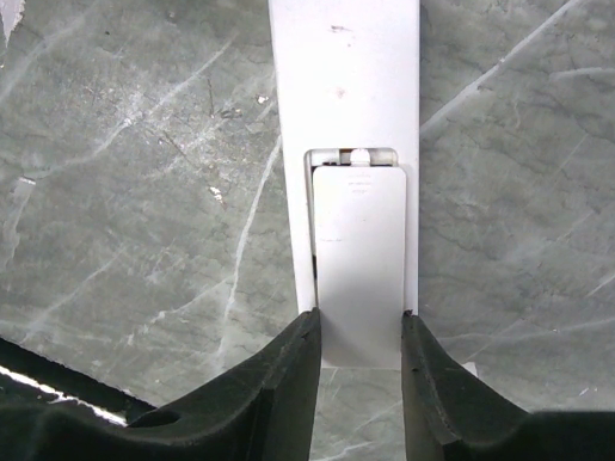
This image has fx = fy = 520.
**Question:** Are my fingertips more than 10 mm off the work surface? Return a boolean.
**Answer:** True

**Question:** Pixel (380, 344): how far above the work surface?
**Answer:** About 24 mm

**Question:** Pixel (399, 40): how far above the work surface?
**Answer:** About 21 mm

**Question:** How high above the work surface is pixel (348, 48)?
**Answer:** About 21 mm

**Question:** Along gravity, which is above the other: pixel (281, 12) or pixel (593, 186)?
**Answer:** Pixel (281, 12)

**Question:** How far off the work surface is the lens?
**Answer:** About 152 mm

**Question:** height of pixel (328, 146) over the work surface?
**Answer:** About 22 mm

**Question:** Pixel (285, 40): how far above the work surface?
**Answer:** About 21 mm

